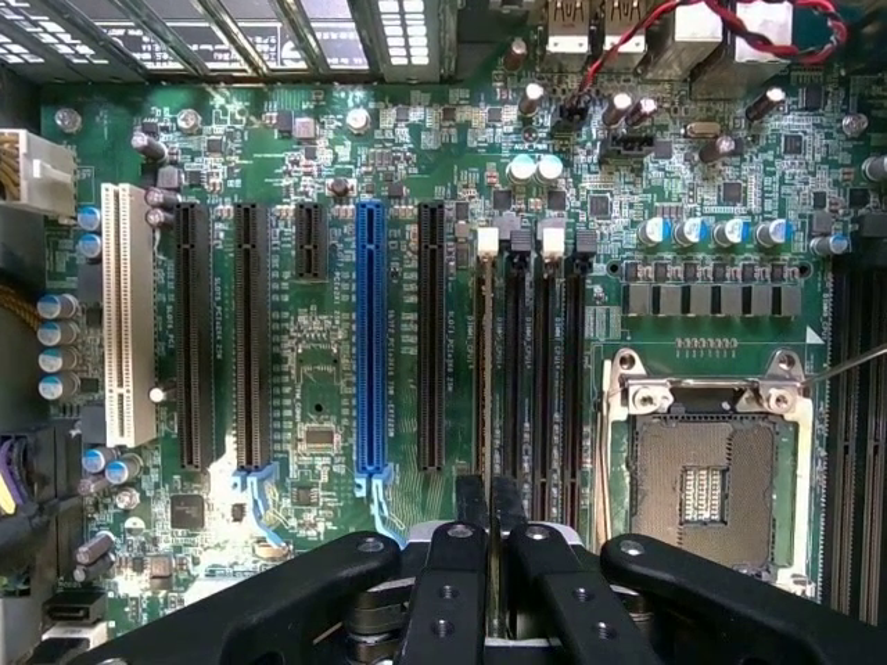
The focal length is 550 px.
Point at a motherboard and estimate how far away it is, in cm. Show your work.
Pixel: (383, 291)
Endpoints: (55, 356), (829, 316)
Size in the image = √((829 - 55)² + (356 - 316)²) = 775 px
Actual size ≈ 26.5 cm
Depth = focal length · actual size / size in the image = 550 · 26.5 / 775 = 18.8 cm
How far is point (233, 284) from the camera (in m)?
0.187
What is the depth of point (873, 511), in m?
0.190
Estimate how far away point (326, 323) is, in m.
0.188
